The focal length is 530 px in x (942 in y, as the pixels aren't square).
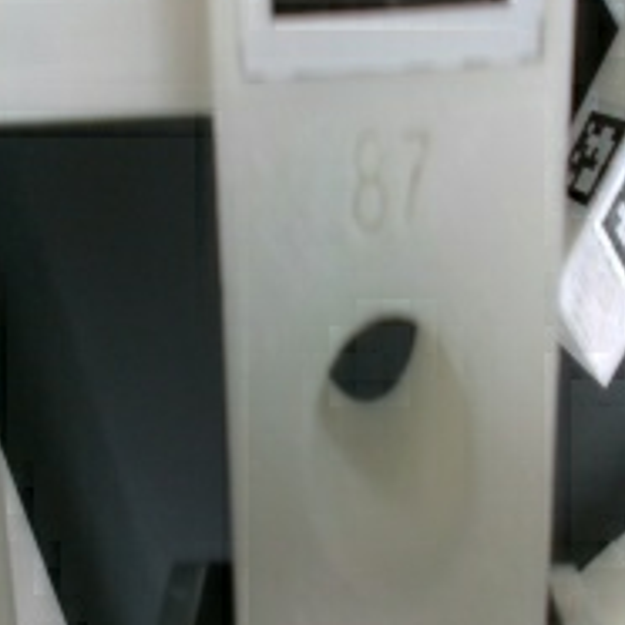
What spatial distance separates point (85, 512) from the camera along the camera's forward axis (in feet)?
0.65

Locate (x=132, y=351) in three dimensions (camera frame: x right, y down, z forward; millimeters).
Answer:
(-63, 8, 191)

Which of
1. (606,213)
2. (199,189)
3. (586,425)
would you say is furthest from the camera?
(586,425)

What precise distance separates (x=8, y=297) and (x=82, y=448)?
1.49 inches

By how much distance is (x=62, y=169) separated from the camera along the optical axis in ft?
0.59

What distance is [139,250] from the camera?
18.7 centimetres

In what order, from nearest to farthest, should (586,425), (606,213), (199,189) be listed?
(606,213) < (199,189) < (586,425)

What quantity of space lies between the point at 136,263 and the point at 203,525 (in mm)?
60

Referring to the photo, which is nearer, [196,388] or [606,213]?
[606,213]

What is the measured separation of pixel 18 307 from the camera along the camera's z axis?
0.19 meters

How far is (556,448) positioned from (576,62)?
83 mm

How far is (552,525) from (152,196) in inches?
6.68

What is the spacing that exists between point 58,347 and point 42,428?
0.059ft

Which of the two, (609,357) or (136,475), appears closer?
(609,357)

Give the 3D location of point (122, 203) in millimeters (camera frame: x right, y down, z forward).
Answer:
(-64, -21, 184)

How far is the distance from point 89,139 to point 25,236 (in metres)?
0.03

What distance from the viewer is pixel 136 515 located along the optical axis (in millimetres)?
199

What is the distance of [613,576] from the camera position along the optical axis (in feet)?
0.68

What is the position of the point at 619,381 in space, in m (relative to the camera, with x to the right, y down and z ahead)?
(0.121, 0.015, 0.205)

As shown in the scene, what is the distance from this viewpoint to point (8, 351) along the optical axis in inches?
7.39

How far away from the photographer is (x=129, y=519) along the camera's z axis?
7.83 inches

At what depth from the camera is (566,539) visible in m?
0.21
